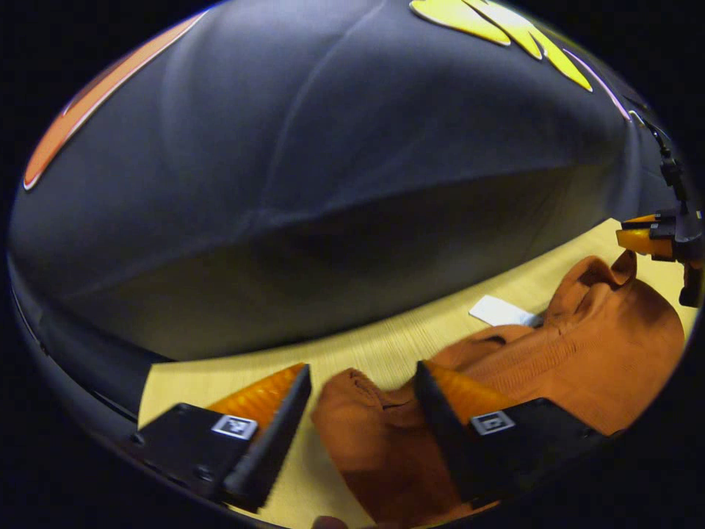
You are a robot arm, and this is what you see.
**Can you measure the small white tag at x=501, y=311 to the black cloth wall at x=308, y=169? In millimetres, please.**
268 mm

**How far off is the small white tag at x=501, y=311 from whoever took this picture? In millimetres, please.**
238 mm

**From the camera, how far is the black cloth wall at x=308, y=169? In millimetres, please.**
109 mm

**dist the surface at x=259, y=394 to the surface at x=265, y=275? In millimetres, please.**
89 mm

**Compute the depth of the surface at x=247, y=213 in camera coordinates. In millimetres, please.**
113 mm

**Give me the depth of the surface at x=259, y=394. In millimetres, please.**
90 mm

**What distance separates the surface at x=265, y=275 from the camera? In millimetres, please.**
153 mm

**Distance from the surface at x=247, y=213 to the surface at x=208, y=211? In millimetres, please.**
22 mm

